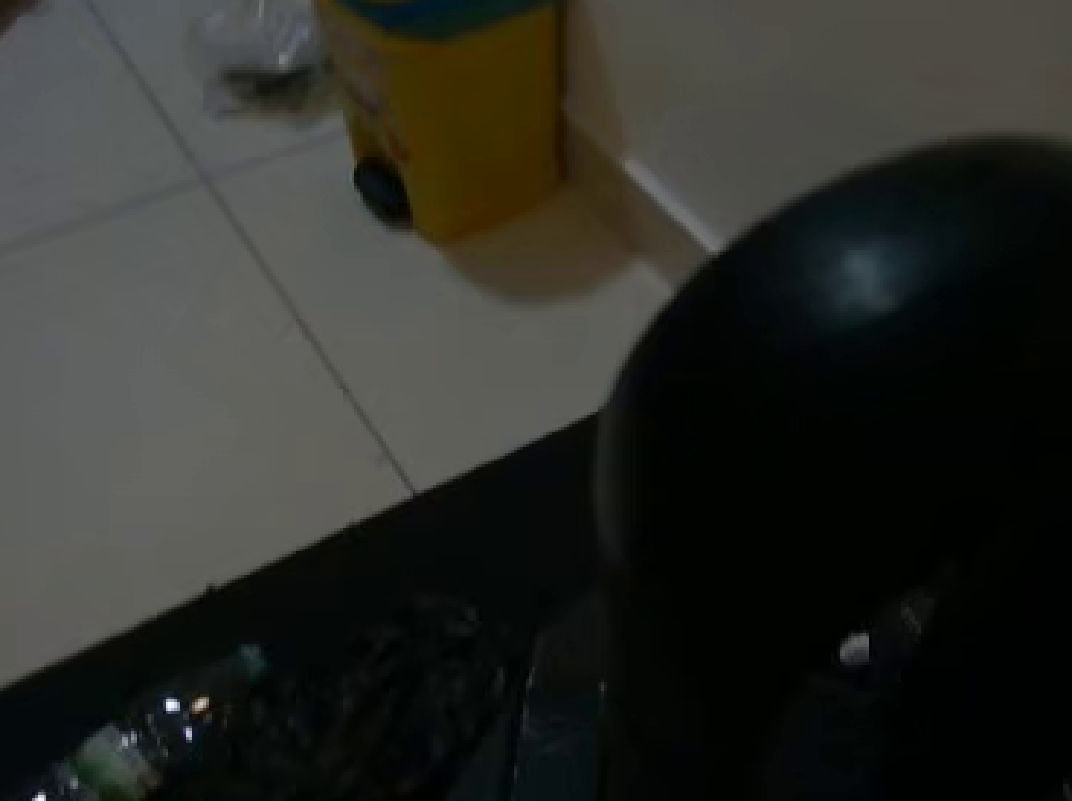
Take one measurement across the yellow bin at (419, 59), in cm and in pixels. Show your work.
True size ≈ 24.7 cm
Edges: (335, 83), (565, 20)
Size in pixels = √((565 - 335)² + (83 - 20)²) = 238 px
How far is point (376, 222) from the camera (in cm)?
125.7
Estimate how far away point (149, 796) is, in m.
0.780
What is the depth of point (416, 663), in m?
0.770
